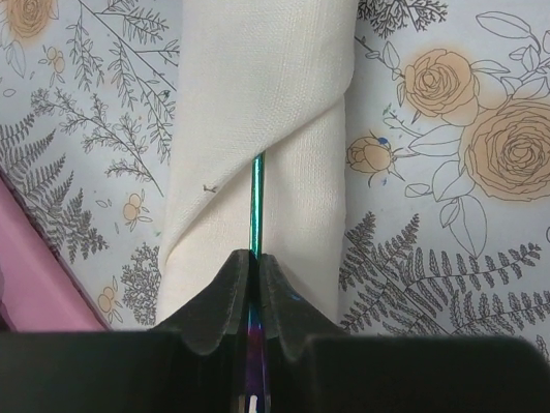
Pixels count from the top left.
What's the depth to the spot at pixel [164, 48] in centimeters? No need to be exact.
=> Around 22 cm.
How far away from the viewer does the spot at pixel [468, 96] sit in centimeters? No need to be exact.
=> Around 16 cm.
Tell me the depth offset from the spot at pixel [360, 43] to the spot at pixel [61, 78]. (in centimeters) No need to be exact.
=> Around 7 cm.
